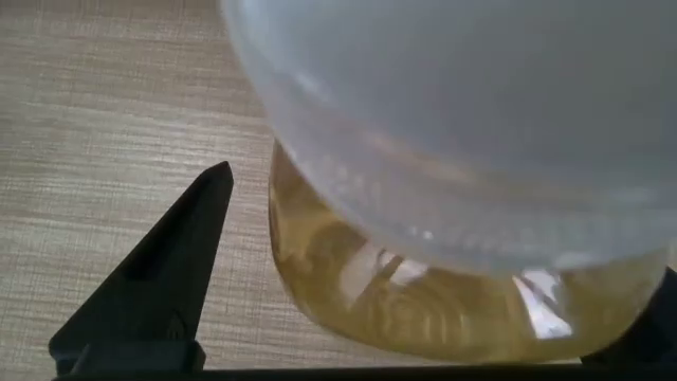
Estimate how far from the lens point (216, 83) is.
It's roughly 22.8 centimeters from the lens.

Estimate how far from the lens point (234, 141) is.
It's roughly 21.9 centimeters from the lens.

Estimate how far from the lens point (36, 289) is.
It's roughly 20.0 centimeters from the lens.

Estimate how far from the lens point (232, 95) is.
It's roughly 22.6 centimeters from the lens.

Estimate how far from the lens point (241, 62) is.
It's roughly 23.0 centimeters from the lens.

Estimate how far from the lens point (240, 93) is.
It's roughly 22.6 centimeters from the lens.

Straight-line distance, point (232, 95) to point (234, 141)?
roughly 3.2 centimeters

